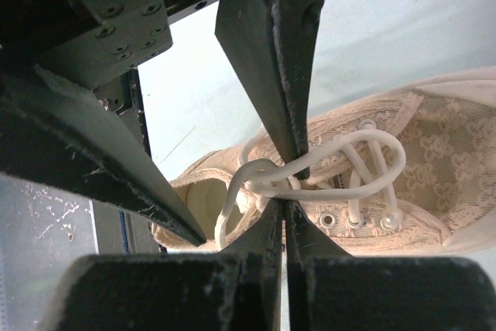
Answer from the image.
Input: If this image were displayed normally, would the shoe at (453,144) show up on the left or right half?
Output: right
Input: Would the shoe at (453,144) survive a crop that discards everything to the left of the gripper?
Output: yes
